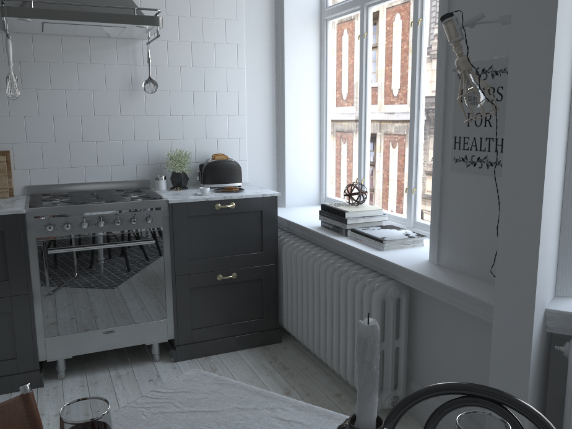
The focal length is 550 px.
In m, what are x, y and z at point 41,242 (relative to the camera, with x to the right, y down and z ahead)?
(-1.35, 0.15, 3.05)

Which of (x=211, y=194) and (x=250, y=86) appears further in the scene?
(x=250, y=86)

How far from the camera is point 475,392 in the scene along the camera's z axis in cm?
125

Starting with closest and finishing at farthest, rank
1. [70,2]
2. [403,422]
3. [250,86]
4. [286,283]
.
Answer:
[403,422], [70,2], [286,283], [250,86]

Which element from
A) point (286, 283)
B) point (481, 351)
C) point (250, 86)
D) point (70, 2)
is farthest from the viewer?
point (250, 86)

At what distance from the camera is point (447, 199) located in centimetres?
247

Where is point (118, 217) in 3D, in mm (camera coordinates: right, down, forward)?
(-975, 18, 3201)

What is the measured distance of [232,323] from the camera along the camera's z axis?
11.8ft

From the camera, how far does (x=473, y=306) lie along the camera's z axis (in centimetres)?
218

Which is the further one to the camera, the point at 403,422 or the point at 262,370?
the point at 262,370

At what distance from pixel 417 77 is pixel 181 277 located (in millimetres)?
1840

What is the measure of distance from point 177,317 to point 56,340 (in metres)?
0.71

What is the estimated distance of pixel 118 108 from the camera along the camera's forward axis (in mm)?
3681

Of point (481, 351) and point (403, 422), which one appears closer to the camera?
point (481, 351)

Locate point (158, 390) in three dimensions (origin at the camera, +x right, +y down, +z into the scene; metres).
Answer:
(-0.32, 0.44, 1.38)

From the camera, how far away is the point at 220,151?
13.2 feet

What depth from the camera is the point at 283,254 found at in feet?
11.9

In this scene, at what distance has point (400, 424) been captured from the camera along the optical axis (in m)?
2.74

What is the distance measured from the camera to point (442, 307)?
2564 mm

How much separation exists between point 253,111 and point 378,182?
1.11 meters

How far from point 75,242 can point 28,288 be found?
0.35 meters

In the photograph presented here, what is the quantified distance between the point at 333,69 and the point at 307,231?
131 centimetres

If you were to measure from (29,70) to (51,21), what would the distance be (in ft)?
1.82
